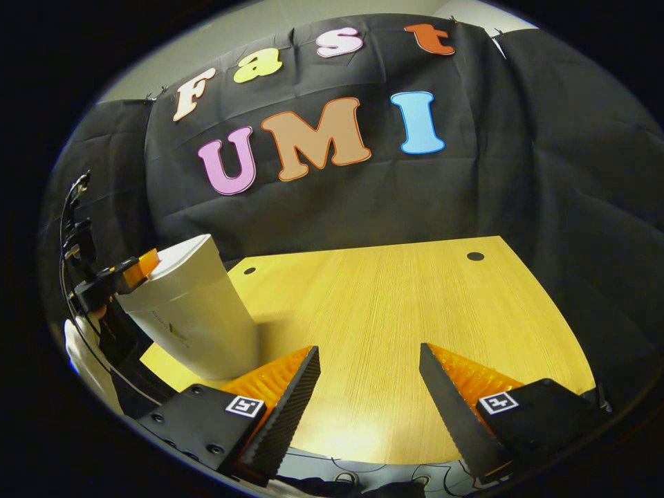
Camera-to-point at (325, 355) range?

Approx. 41.1 cm.

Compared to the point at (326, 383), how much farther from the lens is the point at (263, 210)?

Approx. 59.8 cm.

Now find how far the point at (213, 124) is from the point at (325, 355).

Approx. 108.0 cm.

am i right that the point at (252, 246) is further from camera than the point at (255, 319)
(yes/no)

Yes.

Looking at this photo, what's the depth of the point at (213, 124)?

Approx. 75.8 cm.

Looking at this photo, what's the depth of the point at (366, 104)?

Approx. 67.6 cm.

